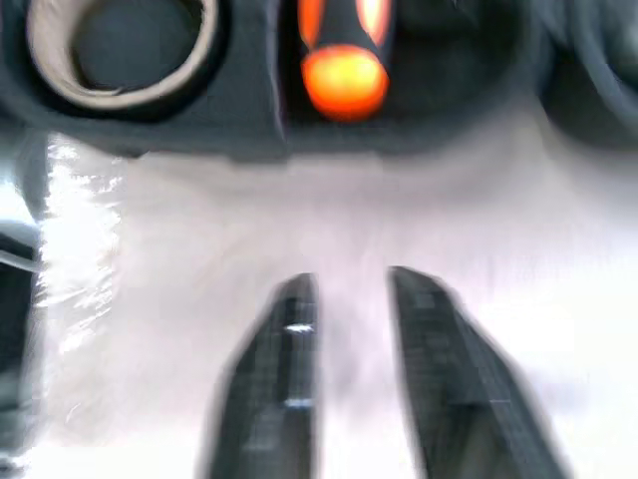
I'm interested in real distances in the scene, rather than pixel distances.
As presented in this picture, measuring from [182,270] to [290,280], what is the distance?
3.4cm

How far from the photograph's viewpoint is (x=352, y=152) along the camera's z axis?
115 mm

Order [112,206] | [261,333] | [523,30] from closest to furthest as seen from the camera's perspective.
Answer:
[261,333]
[523,30]
[112,206]

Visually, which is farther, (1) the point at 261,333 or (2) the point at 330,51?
(2) the point at 330,51

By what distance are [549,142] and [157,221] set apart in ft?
0.402

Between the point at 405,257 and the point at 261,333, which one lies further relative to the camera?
the point at 405,257

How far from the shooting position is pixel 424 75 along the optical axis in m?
0.111

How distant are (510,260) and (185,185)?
3.97 inches

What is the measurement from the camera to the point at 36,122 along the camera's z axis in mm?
116

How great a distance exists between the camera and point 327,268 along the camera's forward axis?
117mm

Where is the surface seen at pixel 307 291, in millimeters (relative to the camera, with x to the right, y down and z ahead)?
(-1, 13, 92)

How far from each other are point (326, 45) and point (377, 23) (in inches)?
0.59

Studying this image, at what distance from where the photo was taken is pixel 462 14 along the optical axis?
0.110 m

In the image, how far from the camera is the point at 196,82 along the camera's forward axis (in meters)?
0.114

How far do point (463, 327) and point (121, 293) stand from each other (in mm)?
100

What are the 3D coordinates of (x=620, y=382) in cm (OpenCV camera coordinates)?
(8.5, 4.0, 10.9)

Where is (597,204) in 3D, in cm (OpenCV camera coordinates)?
(8.3, -1.0, 11.5)

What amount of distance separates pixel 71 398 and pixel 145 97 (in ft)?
0.302

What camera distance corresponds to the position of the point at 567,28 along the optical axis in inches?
4.00

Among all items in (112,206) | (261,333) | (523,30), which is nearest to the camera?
(261,333)

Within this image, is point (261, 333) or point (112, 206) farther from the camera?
point (112, 206)

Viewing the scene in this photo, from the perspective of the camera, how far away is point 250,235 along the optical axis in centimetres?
12.1

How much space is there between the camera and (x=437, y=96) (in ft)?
0.360
